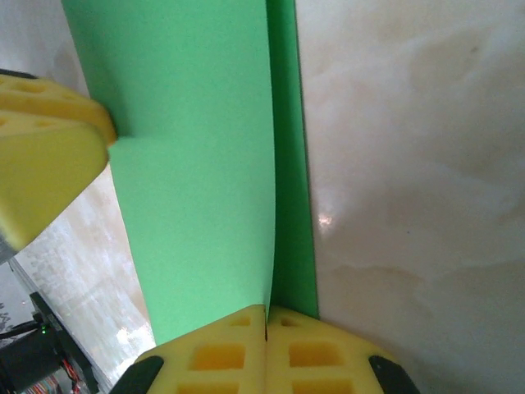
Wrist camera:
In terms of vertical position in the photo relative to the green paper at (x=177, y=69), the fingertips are further down.
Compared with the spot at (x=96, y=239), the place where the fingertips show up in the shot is lower.
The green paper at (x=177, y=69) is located 0.07 metres from the end effector's fingertips.
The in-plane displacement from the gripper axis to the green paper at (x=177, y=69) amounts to 0.02 metres left and 0.07 metres up.
